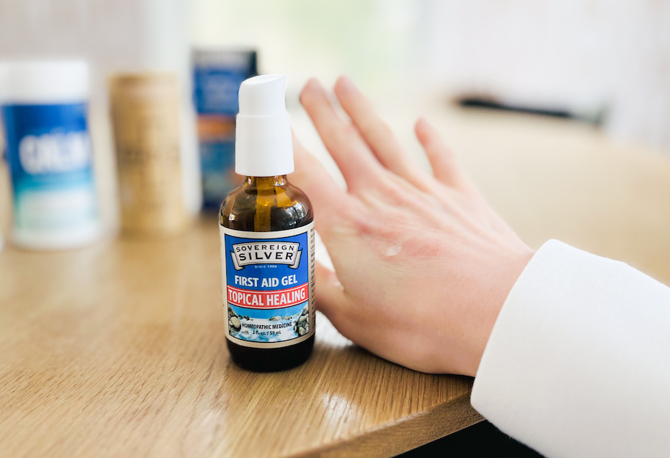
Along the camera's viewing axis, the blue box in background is 24 inches out.
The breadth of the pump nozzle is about 1 inch.
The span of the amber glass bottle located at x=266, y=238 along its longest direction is 5 inches.
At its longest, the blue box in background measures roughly 4 inches.
